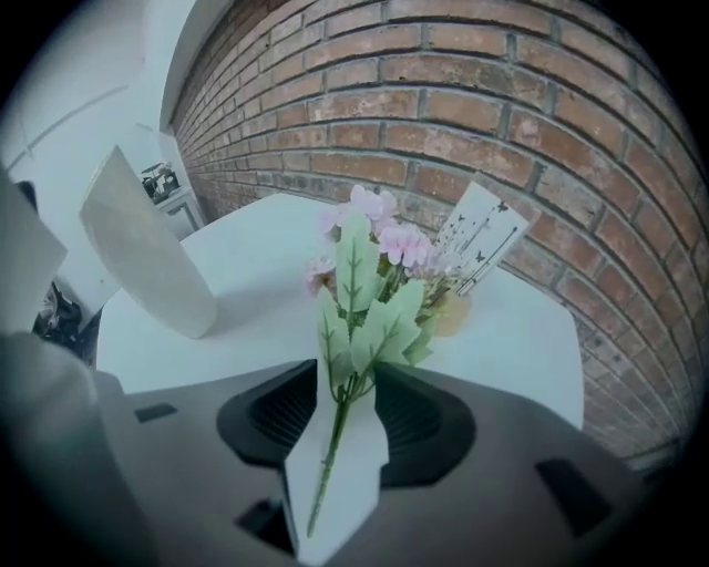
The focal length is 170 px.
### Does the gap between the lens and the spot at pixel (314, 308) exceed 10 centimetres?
yes

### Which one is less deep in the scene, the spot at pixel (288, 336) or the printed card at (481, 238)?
the printed card at (481, 238)

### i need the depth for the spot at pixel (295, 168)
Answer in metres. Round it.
roughly 0.39 metres

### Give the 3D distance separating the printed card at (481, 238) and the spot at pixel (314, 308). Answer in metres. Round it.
roughly 0.17 metres

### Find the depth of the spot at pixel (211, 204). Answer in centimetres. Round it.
roughly 111 centimetres

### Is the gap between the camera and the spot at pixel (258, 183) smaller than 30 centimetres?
no

